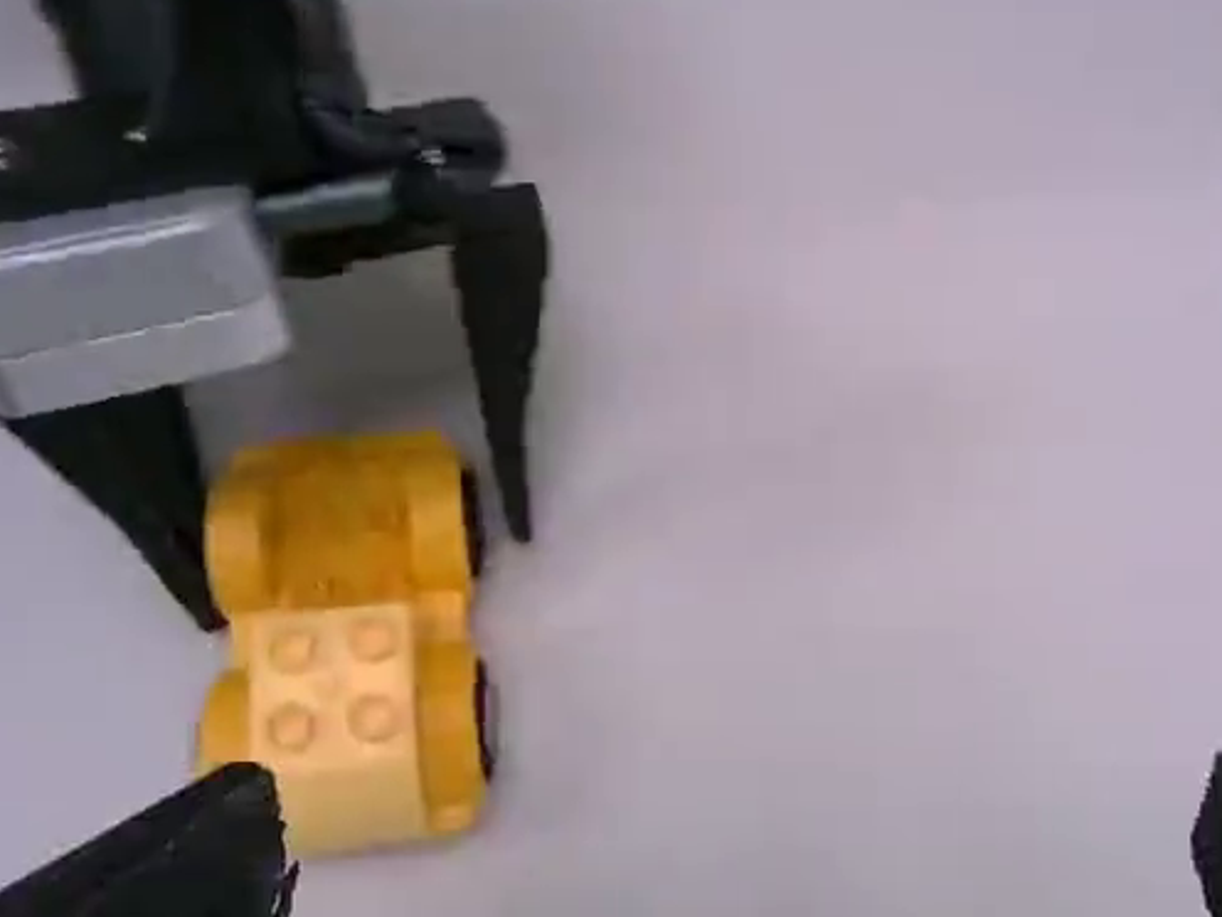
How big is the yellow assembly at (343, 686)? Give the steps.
True span ≈ 9.1 cm
Edge pixels: (329, 440), (353, 849)
Span in pixels = √((353 - 329)² + (849 - 440)²) = 410 px
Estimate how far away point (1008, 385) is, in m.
0.29
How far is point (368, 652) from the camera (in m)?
0.20
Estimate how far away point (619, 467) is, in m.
0.26
